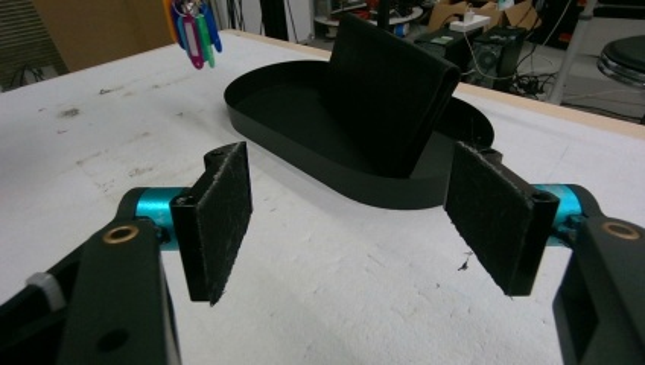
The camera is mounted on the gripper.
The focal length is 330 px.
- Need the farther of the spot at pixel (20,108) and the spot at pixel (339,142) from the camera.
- the spot at pixel (20,108)
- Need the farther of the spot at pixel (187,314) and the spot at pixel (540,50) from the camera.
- the spot at pixel (540,50)
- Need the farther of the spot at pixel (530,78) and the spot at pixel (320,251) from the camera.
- the spot at pixel (530,78)
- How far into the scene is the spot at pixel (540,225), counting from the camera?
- about 2.8 inches
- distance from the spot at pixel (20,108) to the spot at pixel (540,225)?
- about 23.8 inches
